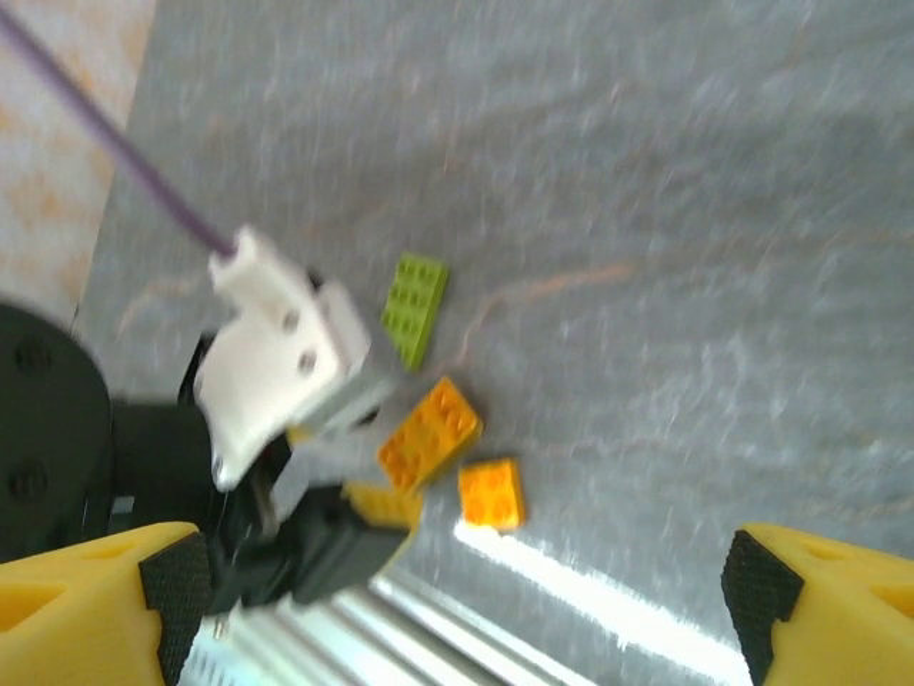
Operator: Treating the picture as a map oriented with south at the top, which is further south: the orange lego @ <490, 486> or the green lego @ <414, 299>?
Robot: the green lego
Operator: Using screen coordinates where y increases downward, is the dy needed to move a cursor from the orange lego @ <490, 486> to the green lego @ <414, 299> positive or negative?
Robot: negative
